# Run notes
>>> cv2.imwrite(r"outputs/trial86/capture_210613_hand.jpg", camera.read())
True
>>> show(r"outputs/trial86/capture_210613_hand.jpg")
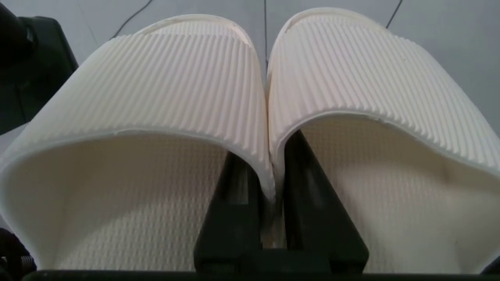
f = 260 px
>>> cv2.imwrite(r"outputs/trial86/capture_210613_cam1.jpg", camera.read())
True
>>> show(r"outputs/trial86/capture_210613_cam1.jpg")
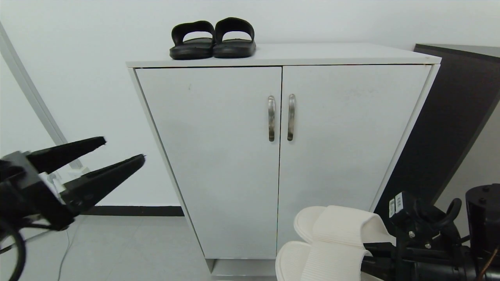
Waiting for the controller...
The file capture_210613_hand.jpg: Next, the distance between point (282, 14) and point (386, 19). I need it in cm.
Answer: 15
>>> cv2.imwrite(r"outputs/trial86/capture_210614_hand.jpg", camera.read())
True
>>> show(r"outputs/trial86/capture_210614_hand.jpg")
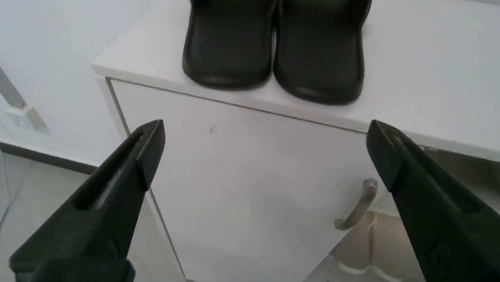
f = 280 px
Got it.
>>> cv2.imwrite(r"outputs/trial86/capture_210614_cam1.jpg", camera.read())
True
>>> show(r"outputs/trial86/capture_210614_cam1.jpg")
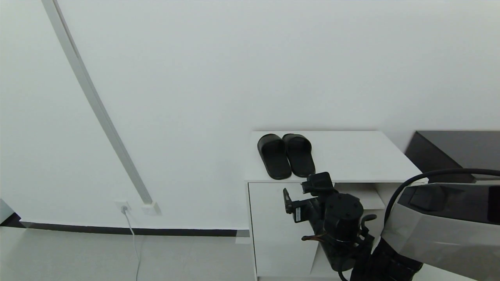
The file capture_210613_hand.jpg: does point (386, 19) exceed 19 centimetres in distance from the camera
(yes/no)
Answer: Yes.
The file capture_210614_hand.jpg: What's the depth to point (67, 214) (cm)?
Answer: 7
